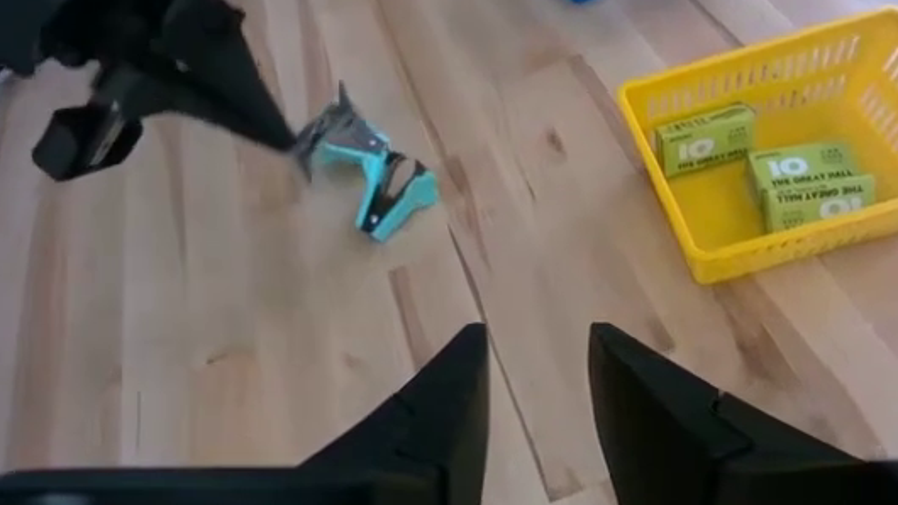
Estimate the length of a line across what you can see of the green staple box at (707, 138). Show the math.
Real size ≈ 2.8 cm
Edge pixels: (701, 116), (714, 163)
Size in the image = √((714 - 701)² + (163 - 116)²) = 49 px
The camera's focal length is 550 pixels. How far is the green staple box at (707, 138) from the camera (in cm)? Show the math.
Depth = focal length × real size / size in the image = 550 × 2.8 / 49 = 31.4 cm
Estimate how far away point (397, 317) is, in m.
0.318
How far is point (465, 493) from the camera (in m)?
0.073
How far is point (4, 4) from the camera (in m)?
0.231
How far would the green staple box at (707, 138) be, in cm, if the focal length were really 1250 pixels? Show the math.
Depth = focal length × real size / size in the image = 1250 × 2.8 / 49 = 71.4 cm
